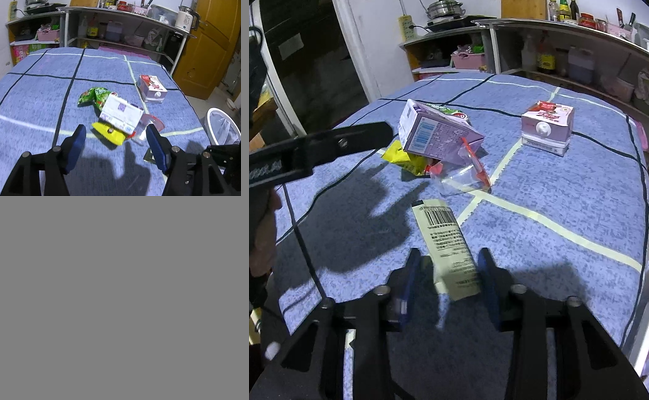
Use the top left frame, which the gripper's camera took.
Find the depth of the white electric kettle near column 185, row 19. A rough figure will do. Answer in a sentence. From where the picture was taken, the white electric kettle near column 185, row 19 is about 26 inches away.
How far is the heaped purple carton near column 120, row 115 from where the picture was taken? A rough figure will do. Answer in a sentence. From the viewpoint of this photo, the heaped purple carton near column 120, row 115 is 6 inches away.
How far is it from the heaped purple carton near column 120, row 115 over to the table near column 24, row 98? A rough figure will do. Answer in a sentence. The vector from the heaped purple carton near column 120, row 115 to the table near column 24, row 98 has a length of 8 inches.
Camera distance of the table near column 24, row 98? A rough figure will do. Answer in a sentence. The depth at the table near column 24, row 98 is 7 inches.
The surface at column 46, row 117 or the surface at column 191, row 78: which one is farther away from the camera? Answer in a sentence. Of the two, the surface at column 46, row 117 and the surface at column 191, row 78, the farther is the surface at column 191, row 78.
Quick one: the surface at column 171, row 41 nearer the lens than the surface at column 61, row 51? Write 1 for yes and 0 for no. 0
Tell me how far into the scene the surface at column 161, row 184 sits, measured from the camera. A rough figure will do. Answer in a sentence. From the lens, the surface at column 161, row 184 is about 5 inches away.
